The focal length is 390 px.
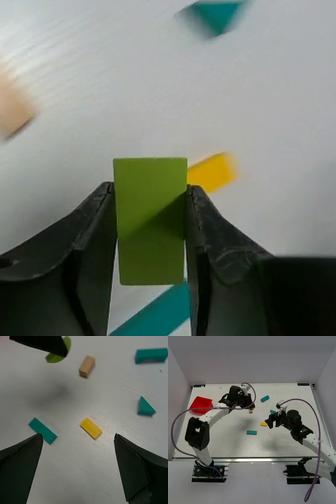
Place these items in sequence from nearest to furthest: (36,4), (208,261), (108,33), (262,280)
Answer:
(262,280), (208,261), (36,4), (108,33)

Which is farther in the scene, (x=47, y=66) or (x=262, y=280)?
(x=47, y=66)

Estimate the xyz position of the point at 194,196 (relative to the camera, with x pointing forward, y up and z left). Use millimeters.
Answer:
(126, -9, -9)

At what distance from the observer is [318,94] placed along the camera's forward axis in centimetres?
38.2

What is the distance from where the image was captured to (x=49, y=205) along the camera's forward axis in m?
0.272

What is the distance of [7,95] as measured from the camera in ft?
0.815

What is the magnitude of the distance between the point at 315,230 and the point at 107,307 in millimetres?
312

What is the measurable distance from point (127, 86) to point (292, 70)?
16.8cm

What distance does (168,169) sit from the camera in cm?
13.4

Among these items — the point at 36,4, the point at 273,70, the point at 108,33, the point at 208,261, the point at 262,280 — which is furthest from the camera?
the point at 273,70

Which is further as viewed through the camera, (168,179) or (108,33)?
(108,33)

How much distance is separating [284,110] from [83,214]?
29.5cm

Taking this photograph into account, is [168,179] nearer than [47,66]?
Yes

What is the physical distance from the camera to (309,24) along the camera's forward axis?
0.373 m

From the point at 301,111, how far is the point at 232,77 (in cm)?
8.5

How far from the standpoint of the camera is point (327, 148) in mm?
391

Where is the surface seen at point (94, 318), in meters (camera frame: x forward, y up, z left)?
(0.101, -0.038, 0.019)

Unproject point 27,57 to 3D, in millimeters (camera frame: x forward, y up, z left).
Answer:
(260, 75, 95)

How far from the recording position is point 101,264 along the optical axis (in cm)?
11.2

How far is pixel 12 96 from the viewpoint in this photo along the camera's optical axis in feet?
0.797

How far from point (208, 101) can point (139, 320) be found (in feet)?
0.596

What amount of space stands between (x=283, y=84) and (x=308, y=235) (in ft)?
0.487

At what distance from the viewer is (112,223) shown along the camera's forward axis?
13.2 centimetres
